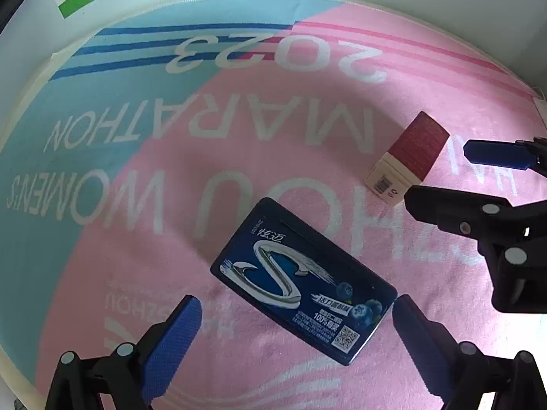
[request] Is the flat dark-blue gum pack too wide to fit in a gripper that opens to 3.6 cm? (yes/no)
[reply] Yes.
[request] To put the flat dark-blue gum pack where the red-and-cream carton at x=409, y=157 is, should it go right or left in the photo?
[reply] Right.
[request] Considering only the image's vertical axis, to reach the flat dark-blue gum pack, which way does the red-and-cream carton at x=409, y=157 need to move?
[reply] Down.
